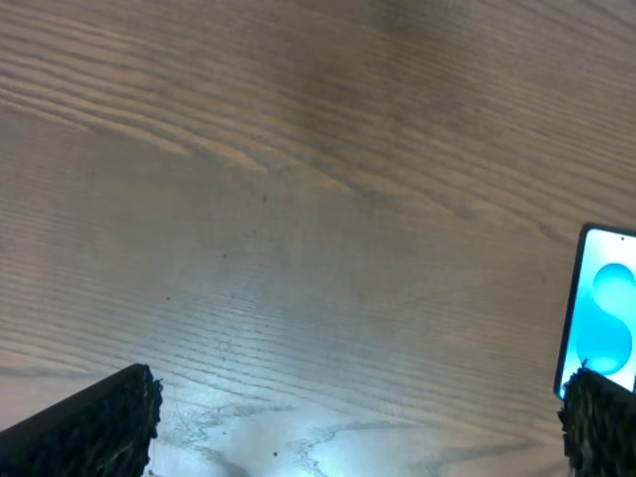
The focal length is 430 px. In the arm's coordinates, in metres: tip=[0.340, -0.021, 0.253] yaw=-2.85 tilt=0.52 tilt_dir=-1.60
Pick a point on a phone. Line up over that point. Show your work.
Phone: pixel (616, 252)
Going straight down, the gripper lands at: (306, 290)
Offset right in the image ≈ 0.277 m
Offset up in the image ≈ 0.034 m
Image right, in the arm's axes = (cos(yaw), sin(yaw)) = (cos(-2.85), sin(-2.85)) = (-0.958, -0.287)
Image up, in the arm's axes = (-sin(yaw), cos(yaw)) = (0.287, -0.958)
Move = offset right × image right + offset up × image up = 0.277 × (-0.958, -0.287) + 0.034 × (0.287, -0.958) = (-0.256, -0.112) m
Goal = tip + move = (0.340, -0.021) + (-0.256, -0.112) = (0.084, -0.133) m
Length of the move = √((-0.256)² + (-0.112)²) = 0.279 m
Already lined up (within 0.02 m)? 0.279 ≥ 0.02, so no
